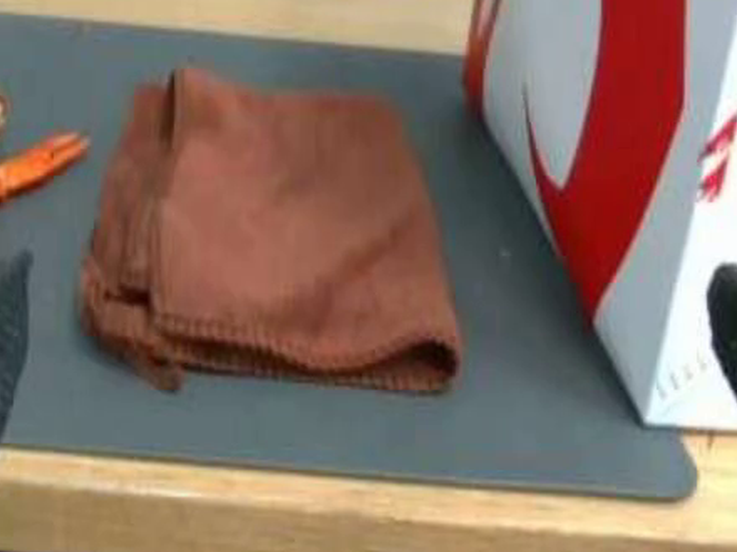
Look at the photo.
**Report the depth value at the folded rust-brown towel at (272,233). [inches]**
13.2 in

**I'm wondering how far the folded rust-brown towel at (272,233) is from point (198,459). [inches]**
4.0 in

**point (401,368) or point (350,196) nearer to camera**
point (401,368)

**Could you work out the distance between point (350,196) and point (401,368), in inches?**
3.7 in

